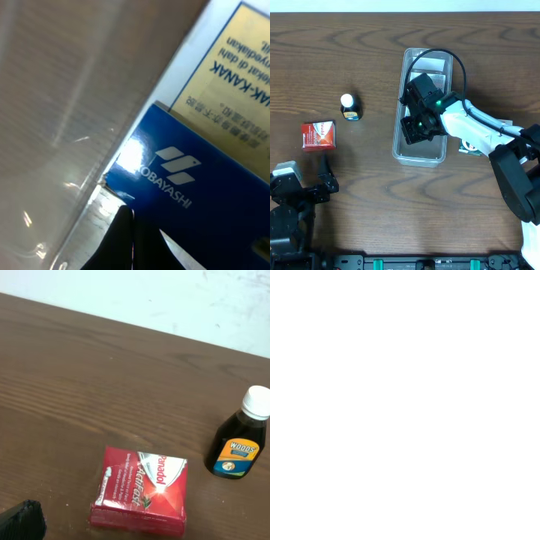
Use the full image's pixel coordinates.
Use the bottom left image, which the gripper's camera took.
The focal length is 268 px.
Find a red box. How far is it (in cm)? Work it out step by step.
Position in the image: (141, 491)
Endpoints: (100, 486), (184, 497)
Span in the image = sqrt((184 - 100)^2 + (497 - 486)^2) = 85 px
Physical span: about 7.7 cm
Depth = focal length * physical span / span in the image = 268 * 7.7 / 85 = 24.3 cm
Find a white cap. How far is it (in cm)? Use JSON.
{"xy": [259, 402], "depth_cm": 24.9}
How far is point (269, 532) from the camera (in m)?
0.27
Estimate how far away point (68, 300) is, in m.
0.59
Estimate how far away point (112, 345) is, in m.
0.51
